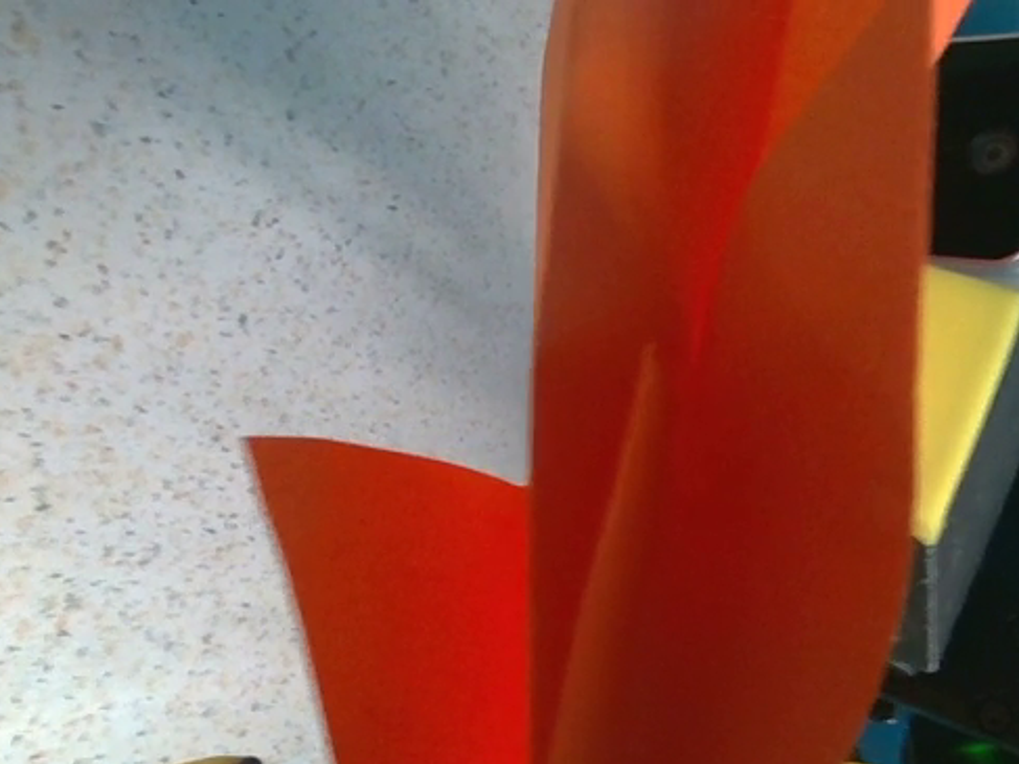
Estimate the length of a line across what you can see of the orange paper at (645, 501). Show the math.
Actual size ~ 6.1 cm
Opposite edges: (260, 479), (908, 516)
Size in the image = sqrt((908 - 260)**2 + (516 - 479)**2) = 649 px
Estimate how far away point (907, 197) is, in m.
0.07
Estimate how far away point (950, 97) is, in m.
0.16
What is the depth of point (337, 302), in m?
0.31
